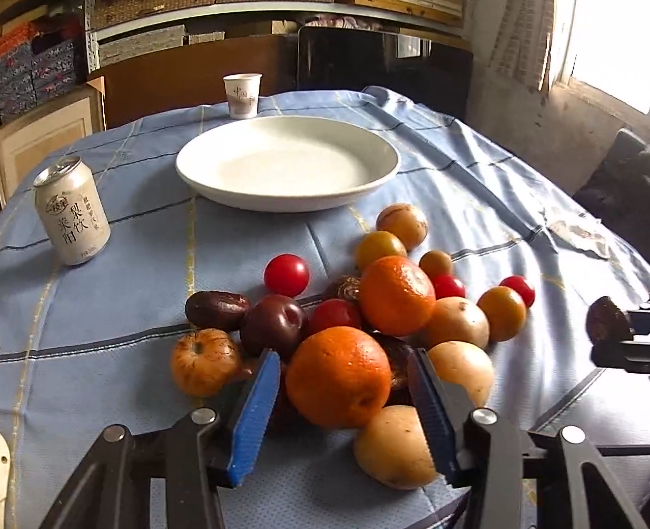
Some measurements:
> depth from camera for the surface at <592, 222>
321 millimeters.
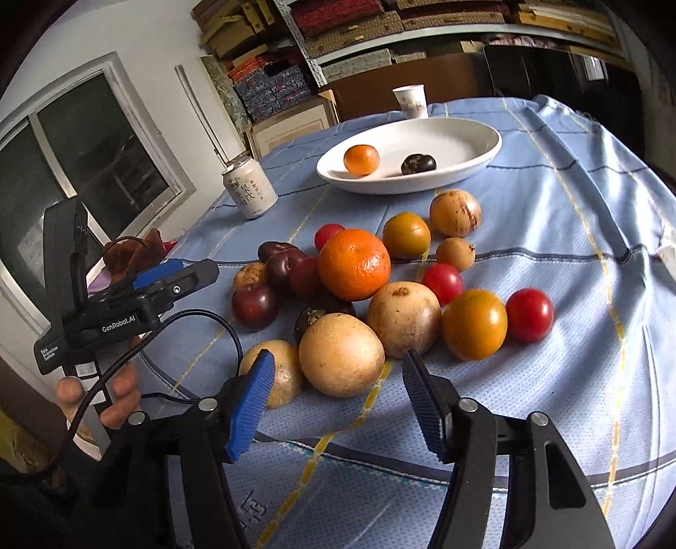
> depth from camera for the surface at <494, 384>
110 millimeters.
